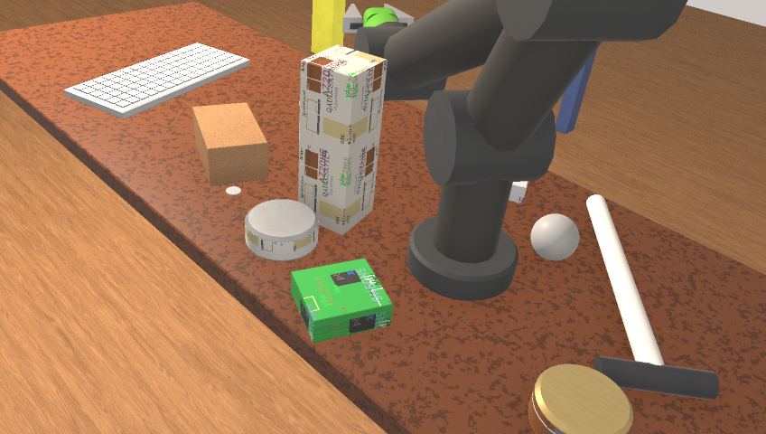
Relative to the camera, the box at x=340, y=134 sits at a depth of 70.3 cm.
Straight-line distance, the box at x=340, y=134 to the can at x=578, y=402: 36.8 cm.
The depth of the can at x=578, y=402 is 54.6 cm.
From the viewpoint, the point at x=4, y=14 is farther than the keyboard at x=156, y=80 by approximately 207.5 cm.
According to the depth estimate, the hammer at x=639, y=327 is 64.9 cm from the camera.
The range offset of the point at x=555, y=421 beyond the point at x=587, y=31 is 8.4 cm.
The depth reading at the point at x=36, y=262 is 164.8 cm.
